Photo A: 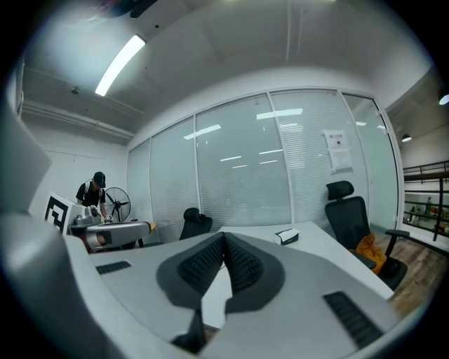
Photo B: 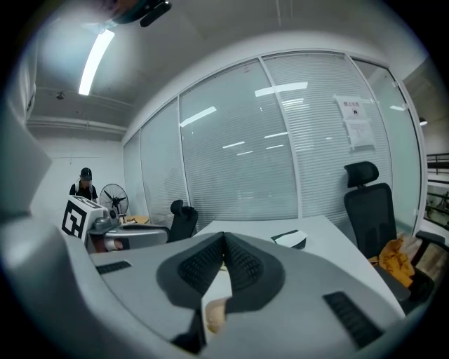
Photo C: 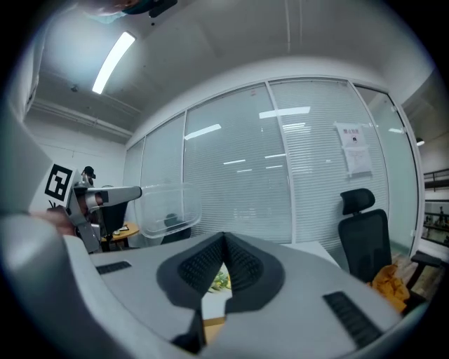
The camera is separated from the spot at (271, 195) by eighty-one centimetres.
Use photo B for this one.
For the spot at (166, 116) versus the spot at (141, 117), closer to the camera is the spot at (166, 116).
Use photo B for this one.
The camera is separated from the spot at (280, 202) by seventy-nine centimetres.
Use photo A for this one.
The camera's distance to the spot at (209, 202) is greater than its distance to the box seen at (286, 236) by sixty-eight centimetres.
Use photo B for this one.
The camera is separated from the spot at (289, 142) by seventy-three centimetres.
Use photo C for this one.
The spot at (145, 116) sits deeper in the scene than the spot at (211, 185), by ninety centimetres.
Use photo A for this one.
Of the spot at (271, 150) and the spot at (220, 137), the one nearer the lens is the spot at (271, 150).
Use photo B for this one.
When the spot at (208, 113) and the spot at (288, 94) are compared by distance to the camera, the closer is the spot at (288, 94).
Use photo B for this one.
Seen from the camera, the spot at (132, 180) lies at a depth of one hundred seventy-eight centimetres.
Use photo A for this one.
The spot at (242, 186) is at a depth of one hundred eighteen centimetres.
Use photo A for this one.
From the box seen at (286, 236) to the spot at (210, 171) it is one hundred six centimetres.
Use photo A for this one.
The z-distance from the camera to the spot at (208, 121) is one hundred thirty-nine centimetres.
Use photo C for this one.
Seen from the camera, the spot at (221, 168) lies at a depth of one hundred centimetres.
